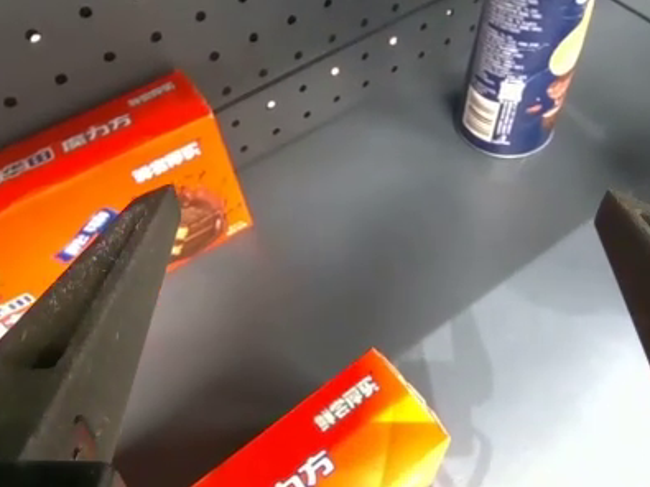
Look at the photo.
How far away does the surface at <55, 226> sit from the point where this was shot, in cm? Looks like 25.6 cm.
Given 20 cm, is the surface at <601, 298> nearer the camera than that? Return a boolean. false
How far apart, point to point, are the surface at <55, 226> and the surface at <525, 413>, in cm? Straight line: 24.5 cm.
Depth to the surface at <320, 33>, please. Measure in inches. I'd estimate 12.7 in.
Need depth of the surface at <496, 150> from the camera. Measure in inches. Its depth is about 13.6 in.
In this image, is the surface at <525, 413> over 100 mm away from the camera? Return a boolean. true
